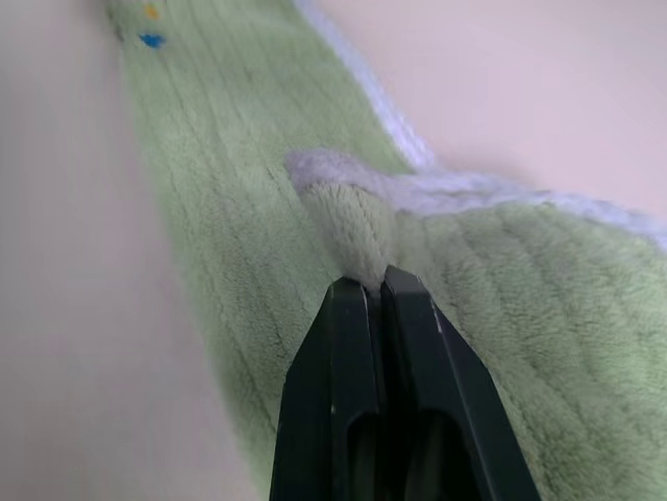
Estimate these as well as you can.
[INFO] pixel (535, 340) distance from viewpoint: 3.6 in
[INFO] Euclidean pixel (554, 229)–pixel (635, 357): 1.5 in
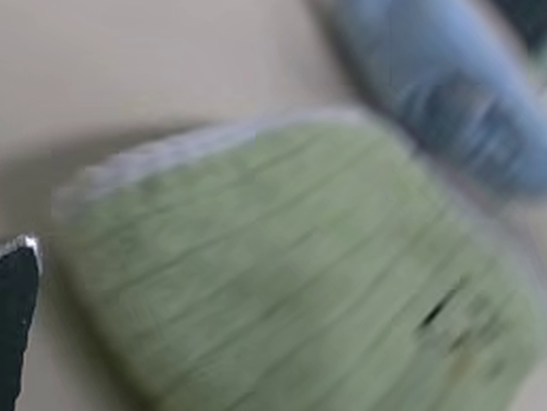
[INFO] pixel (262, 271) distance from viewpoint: 8.7 in
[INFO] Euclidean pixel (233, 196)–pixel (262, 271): 0.9 in
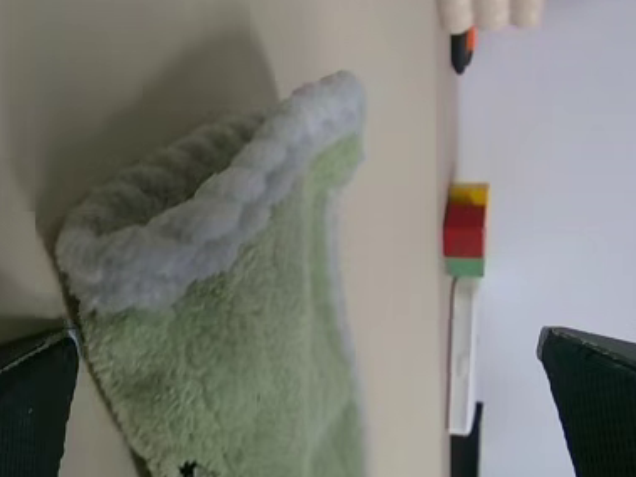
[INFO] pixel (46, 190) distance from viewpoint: 3.6 in
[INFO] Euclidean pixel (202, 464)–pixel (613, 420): 2.5 in
